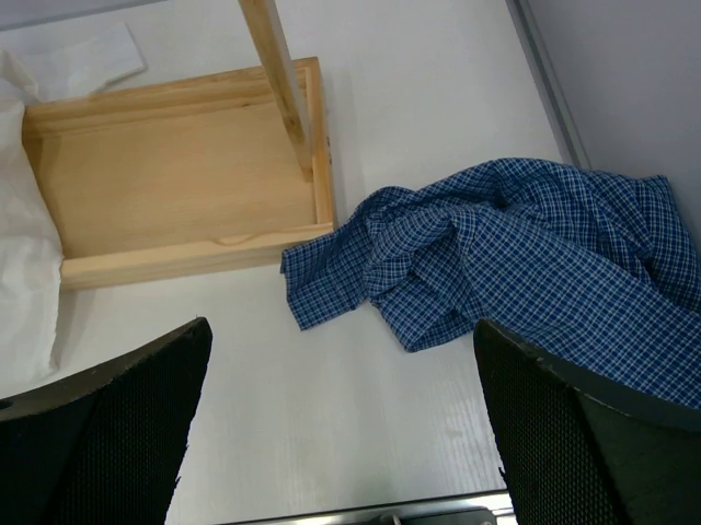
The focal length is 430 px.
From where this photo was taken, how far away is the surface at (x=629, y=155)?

43.2 cm

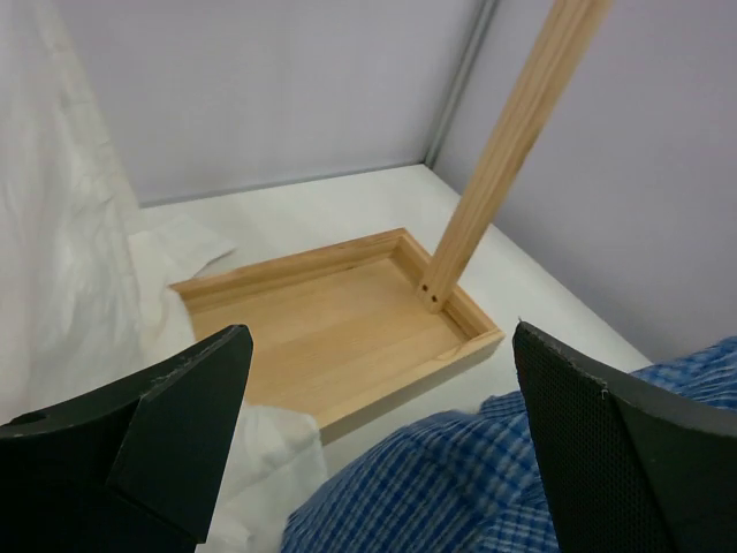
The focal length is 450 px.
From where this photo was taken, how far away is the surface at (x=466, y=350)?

56.9 cm

